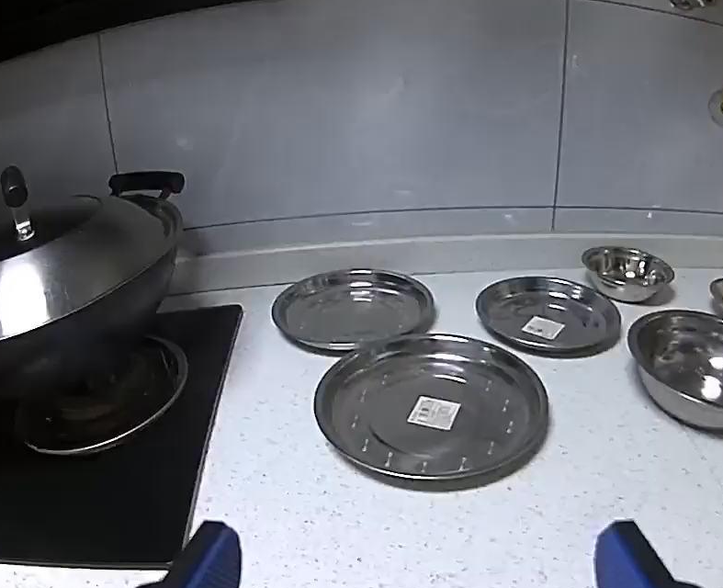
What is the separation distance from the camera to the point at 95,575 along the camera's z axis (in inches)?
13.97

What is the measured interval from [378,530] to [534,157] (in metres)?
0.533

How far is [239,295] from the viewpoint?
2.441 ft

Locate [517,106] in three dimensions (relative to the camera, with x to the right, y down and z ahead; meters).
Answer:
(0.195, -0.248, 0.685)

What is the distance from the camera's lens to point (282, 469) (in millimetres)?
451

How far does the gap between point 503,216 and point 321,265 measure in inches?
10.06

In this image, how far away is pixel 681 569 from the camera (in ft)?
1.048

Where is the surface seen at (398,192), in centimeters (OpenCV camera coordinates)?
(4.6, -13.4, 73.5)

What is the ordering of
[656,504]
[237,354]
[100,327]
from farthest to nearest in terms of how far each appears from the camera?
[237,354] > [100,327] > [656,504]

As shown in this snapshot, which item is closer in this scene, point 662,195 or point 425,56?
point 425,56

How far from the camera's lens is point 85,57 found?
629mm

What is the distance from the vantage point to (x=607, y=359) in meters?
0.565

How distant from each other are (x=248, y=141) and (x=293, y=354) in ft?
0.930

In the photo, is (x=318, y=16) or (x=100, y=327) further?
(x=318, y=16)

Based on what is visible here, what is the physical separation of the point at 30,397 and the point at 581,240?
707 mm

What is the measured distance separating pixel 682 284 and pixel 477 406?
427mm

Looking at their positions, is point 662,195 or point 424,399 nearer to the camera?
point 424,399

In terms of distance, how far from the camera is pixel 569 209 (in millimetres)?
751

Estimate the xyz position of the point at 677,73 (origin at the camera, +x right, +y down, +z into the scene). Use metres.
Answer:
(0.425, -0.326, 0.658)

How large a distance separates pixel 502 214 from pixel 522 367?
0.289m

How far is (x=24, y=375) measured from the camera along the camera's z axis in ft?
1.340

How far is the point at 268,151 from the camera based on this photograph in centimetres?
70.5

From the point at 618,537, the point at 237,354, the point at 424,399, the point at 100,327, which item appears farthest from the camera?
the point at 237,354
